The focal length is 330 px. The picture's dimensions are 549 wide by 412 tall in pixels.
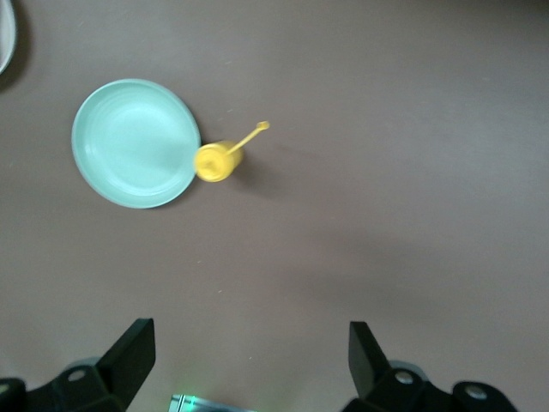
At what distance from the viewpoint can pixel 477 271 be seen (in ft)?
1.962

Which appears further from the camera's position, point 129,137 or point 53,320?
point 53,320

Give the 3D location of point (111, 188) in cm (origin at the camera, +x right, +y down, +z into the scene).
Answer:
(-27.1, -3.1, 54.0)

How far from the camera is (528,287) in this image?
23.87 inches

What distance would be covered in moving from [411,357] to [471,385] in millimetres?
624

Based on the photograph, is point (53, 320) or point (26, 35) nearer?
point (26, 35)

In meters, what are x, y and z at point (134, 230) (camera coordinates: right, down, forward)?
(-0.248, 0.040, 0.575)

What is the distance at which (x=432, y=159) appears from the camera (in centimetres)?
55.1

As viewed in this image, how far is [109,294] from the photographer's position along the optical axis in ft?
1.978

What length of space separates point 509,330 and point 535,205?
0.805ft

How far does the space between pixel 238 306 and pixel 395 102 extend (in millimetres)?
444

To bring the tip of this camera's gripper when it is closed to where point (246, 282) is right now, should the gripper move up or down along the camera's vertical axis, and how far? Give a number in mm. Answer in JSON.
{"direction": "down", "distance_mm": 76}

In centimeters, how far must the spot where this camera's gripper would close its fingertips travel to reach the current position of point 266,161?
40.8

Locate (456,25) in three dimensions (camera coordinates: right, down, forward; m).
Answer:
(0.276, -0.280, 0.505)

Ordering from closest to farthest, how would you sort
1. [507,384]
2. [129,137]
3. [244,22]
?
1. [244,22]
2. [129,137]
3. [507,384]

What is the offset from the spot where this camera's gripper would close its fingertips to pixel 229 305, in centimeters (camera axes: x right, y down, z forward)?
(-7.6, 12.0, 44.6)

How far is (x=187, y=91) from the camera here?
0.523 m

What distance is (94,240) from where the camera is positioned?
0.579 meters

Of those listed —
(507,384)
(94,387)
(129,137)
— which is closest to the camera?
(94,387)

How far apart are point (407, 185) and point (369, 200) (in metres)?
0.069

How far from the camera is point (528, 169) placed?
55.6 centimetres

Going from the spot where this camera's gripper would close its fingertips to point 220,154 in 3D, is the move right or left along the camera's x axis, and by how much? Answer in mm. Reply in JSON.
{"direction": "left", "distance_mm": 56}

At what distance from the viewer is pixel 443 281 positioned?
23.68 inches

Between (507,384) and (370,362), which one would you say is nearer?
(370,362)

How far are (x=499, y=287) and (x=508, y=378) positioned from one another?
20.0cm

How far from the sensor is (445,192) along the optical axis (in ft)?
1.850

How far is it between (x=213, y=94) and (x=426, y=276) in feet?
1.596
